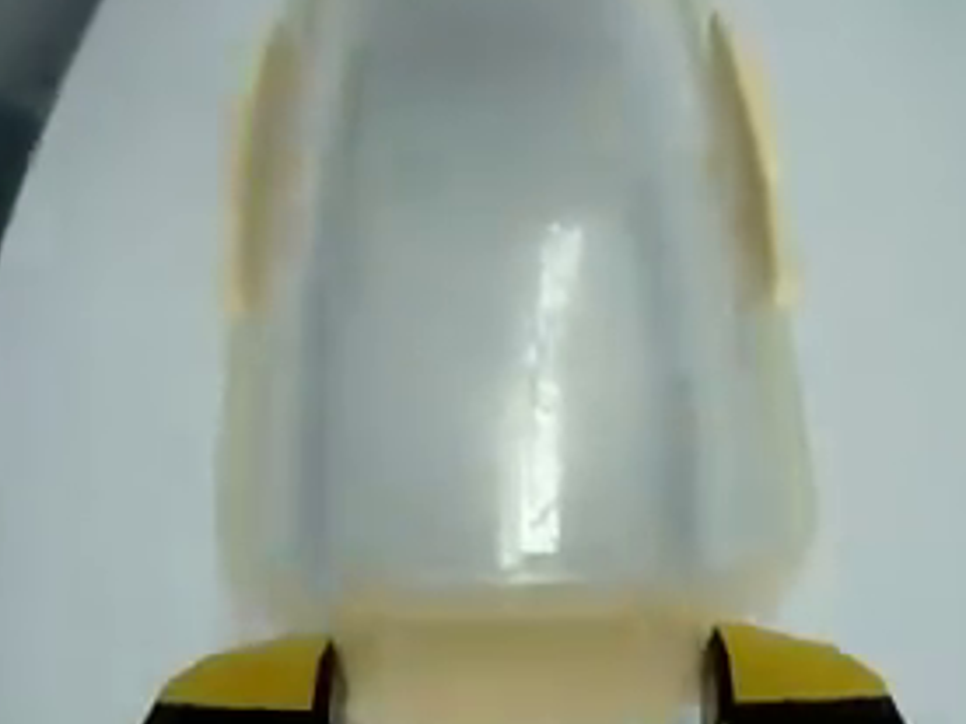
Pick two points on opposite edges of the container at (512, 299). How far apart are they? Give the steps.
Physical span ≈ 16.3 cm
Edge pixels: (229, 323), (792, 323)
Apparent span = 792 - 229 = 563 px
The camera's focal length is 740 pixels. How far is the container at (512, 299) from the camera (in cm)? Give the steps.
Depth = focal length × physical span / apparent span = 740 × 16.3 / 563 = 21.4 cm
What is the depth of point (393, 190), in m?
0.21
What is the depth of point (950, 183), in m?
0.26
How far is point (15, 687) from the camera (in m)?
0.17
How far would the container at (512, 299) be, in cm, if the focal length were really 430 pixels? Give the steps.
Depth = focal length × physical span / apparent span = 430 × 16.3 / 563 = 12.4 cm
